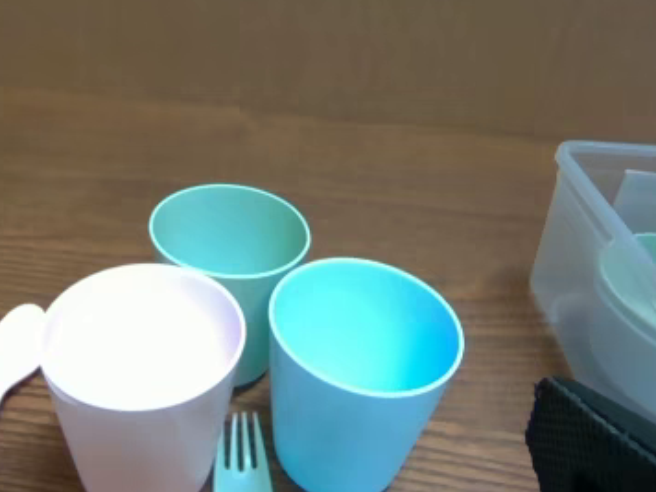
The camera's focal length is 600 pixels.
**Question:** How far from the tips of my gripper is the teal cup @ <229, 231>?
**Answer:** 22.7 cm.

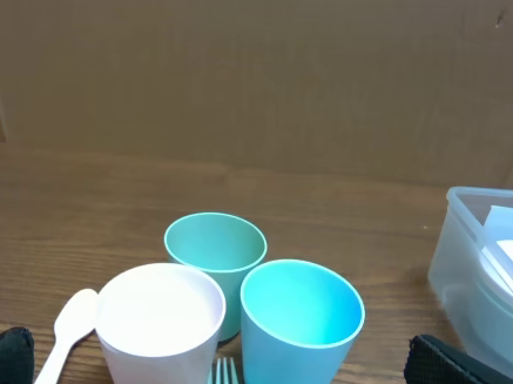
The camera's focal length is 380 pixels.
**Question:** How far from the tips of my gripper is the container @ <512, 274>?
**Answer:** 24.8 cm.

